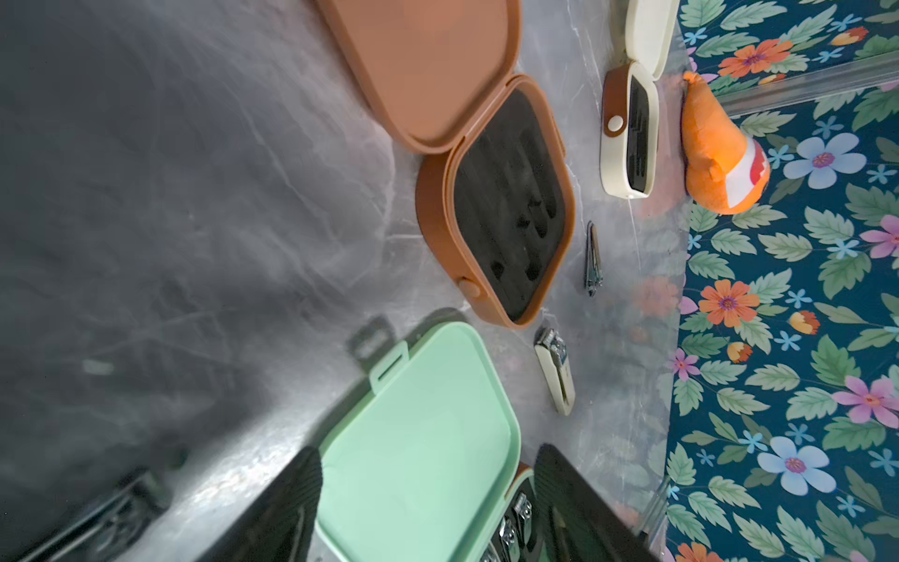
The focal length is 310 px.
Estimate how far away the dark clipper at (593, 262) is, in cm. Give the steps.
True size: about 6.3 cm
Edges: (593, 223), (593, 296)
Apparent size = 296 - 223 = 73 px
Distance from the camera = focal length * true size / apparent size = 310 * 6.3 / 73 = 26.8 cm
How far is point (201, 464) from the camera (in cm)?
9.5
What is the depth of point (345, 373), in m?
0.126
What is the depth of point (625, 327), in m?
0.383
